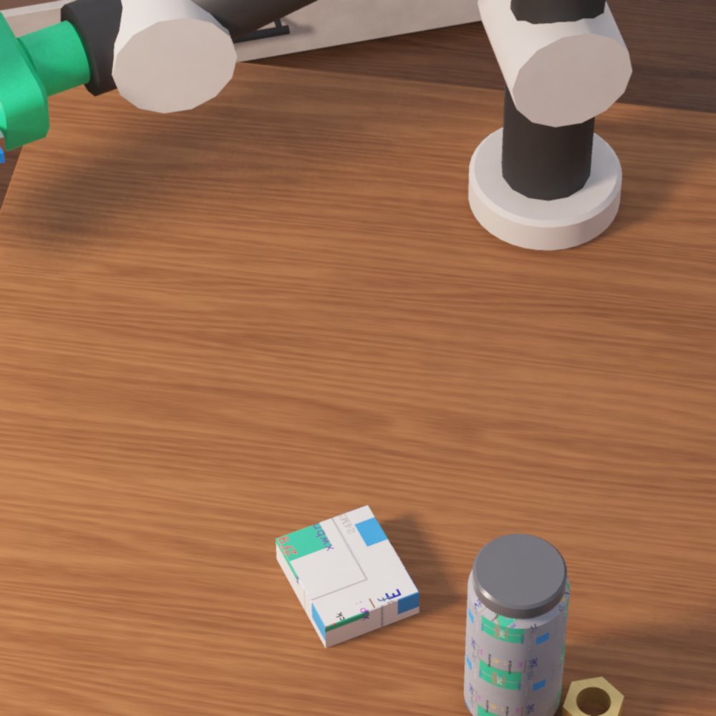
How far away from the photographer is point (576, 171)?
87.11 inches

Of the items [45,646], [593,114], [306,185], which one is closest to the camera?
[45,646]

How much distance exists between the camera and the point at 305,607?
1996mm

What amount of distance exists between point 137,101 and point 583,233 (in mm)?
390

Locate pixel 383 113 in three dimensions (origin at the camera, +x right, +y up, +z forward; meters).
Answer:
(0.022, 0.211, 2.346)

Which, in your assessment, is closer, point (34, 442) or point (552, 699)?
point (552, 699)

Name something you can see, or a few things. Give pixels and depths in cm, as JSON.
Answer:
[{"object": "jar", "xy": [516, 628], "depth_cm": 182.7}]

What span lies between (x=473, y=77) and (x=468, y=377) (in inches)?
45.60

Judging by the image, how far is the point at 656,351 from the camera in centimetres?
216.5

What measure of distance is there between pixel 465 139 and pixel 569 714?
1.967ft

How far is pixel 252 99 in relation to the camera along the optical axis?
7.737 feet

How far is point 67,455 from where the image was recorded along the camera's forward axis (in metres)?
2.099

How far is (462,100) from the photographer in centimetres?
235.6

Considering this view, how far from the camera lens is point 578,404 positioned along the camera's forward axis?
212.9 centimetres

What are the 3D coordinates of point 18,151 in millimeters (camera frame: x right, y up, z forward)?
(-396, 241, 3174)

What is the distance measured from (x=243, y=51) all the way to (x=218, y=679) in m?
1.409

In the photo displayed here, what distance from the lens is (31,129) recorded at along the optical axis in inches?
80.77

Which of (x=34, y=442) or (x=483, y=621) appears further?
(x=34, y=442)
